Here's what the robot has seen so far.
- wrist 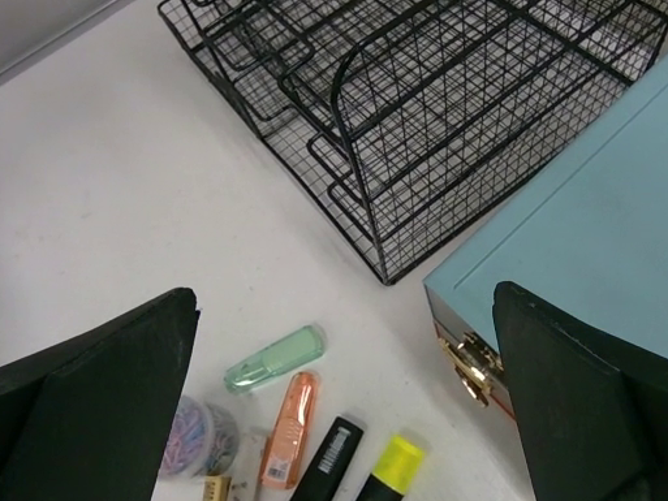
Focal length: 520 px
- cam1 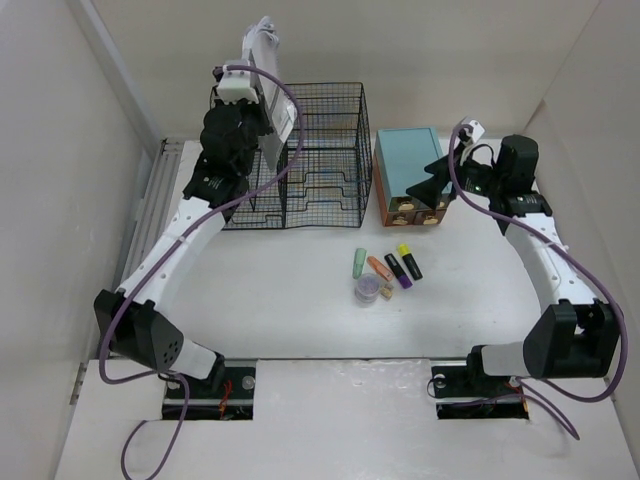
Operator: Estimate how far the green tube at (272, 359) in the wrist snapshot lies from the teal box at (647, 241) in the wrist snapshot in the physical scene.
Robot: 28.2 centimetres.
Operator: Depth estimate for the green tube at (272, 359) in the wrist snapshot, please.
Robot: 41.9 centimetres.
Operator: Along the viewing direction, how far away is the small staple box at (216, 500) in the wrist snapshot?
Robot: 37.6 centimetres.
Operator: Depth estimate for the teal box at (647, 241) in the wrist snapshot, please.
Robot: 25.4 centimetres.
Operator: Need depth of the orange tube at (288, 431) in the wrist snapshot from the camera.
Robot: 39.3 centimetres.
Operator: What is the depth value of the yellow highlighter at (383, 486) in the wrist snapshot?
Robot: 35.8 centimetres.
